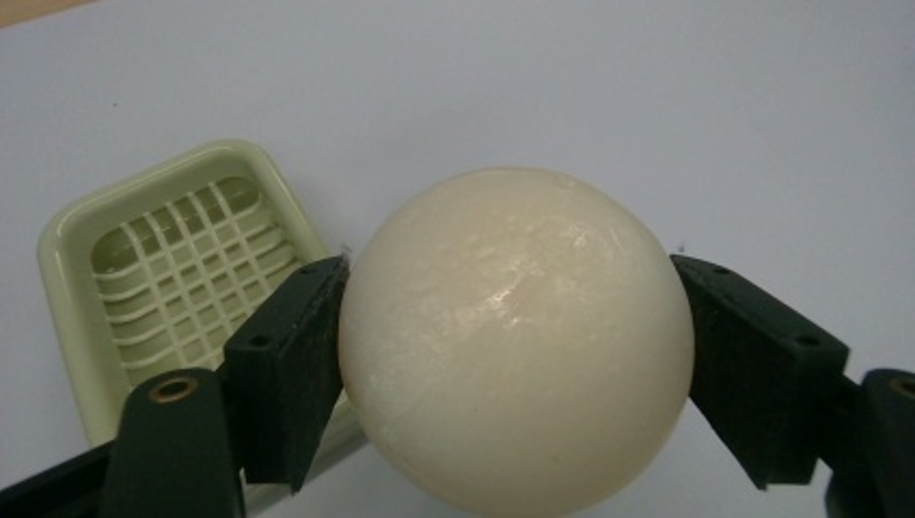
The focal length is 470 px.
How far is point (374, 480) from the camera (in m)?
0.158
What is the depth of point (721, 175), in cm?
22.0
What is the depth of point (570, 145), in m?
0.227
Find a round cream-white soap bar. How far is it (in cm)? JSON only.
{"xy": [516, 322], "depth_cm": 7.3}
